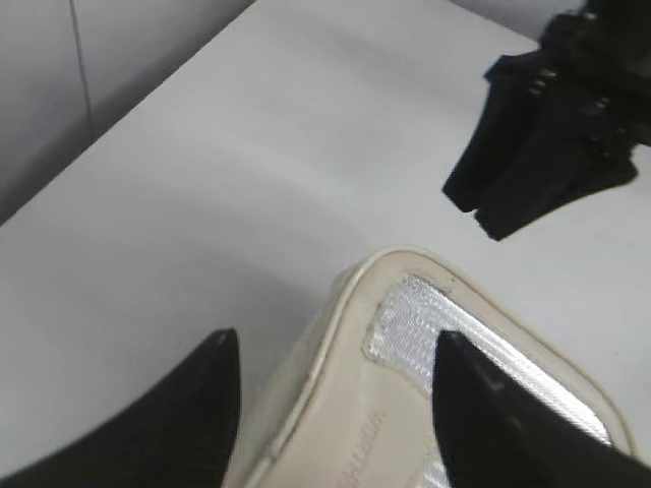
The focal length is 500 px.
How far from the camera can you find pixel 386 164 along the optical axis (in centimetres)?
41.5

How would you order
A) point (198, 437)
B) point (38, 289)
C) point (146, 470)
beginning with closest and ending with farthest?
point (146, 470), point (198, 437), point (38, 289)

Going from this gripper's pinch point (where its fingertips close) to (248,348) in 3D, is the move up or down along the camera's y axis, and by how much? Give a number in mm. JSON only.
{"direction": "down", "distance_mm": 42}

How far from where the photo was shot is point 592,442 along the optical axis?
73mm

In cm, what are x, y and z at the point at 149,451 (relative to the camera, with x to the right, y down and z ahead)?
(-2.5, 3.1, 7.0)

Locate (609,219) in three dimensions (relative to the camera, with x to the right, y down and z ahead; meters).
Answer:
(0.264, -0.010, 0.472)

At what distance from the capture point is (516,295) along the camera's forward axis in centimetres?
39.1

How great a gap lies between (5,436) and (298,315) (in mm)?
170

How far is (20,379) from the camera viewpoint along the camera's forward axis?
265mm

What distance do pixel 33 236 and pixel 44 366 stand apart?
7.8cm

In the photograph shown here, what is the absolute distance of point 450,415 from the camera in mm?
105

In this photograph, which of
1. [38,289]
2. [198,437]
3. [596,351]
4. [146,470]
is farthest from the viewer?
[596,351]

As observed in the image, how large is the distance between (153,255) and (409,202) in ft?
0.66

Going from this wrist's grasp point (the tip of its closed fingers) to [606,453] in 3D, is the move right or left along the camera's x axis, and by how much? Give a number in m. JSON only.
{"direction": "right", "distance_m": 0.037}

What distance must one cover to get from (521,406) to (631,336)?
399 mm

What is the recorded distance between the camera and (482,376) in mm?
93

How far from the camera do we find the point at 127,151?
34.5 centimetres

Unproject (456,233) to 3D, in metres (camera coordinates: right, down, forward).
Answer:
(0.103, 0.003, 0.402)

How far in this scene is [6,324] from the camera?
0.27m

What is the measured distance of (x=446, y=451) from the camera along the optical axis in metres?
0.11

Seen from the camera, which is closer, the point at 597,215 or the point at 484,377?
the point at 484,377

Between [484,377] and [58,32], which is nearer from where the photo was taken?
[484,377]

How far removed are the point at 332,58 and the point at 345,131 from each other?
83 millimetres

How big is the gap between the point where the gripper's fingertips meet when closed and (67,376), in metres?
0.21

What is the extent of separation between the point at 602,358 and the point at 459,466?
0.35m

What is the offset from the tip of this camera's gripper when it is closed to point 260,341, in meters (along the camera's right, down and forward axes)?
(-0.045, 0.038, 0.196)

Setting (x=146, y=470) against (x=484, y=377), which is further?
(x=484, y=377)
